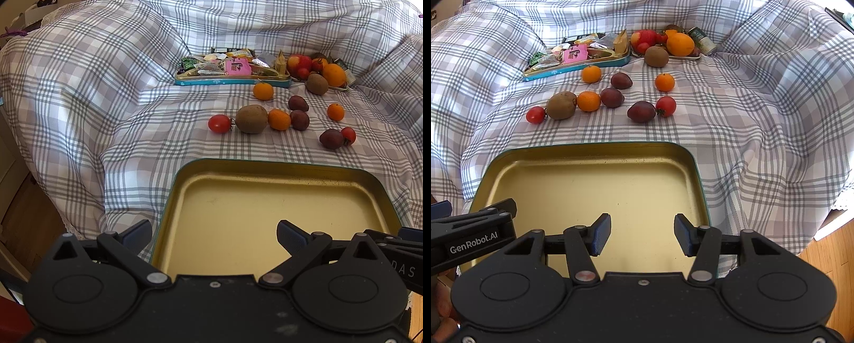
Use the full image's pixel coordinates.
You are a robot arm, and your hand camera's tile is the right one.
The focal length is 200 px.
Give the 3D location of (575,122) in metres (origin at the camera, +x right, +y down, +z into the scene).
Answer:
(-0.118, -0.088, 0.319)

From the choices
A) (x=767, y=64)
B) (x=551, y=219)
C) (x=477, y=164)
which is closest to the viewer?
(x=551, y=219)

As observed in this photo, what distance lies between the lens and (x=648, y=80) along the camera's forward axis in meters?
0.392

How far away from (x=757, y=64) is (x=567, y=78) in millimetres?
443

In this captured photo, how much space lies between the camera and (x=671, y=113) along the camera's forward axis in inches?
12.09

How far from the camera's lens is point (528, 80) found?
1.386 feet

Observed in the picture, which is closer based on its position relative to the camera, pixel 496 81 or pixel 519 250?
pixel 519 250

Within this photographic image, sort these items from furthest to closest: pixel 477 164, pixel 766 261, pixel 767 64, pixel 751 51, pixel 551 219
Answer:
1. pixel 751 51
2. pixel 767 64
3. pixel 477 164
4. pixel 551 219
5. pixel 766 261

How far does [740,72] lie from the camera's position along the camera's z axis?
0.423m

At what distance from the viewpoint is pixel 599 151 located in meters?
0.277

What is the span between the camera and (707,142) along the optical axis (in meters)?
0.284

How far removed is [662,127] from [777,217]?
9.48 inches

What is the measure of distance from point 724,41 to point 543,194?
63.0cm

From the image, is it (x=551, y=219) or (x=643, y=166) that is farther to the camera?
(x=643, y=166)

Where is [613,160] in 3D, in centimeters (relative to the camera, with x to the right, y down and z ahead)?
(-4.4, -1.7, 28.0)

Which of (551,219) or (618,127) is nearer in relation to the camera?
(551,219)

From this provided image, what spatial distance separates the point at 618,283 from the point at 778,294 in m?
0.051

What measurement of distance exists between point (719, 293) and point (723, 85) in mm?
437

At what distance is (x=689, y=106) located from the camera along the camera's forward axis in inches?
13.11

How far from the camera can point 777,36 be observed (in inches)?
11.14

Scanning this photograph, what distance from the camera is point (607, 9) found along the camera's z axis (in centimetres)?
41.6

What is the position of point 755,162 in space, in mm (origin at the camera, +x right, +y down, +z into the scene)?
(165, -16, 258)

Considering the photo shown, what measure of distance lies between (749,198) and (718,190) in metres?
0.052
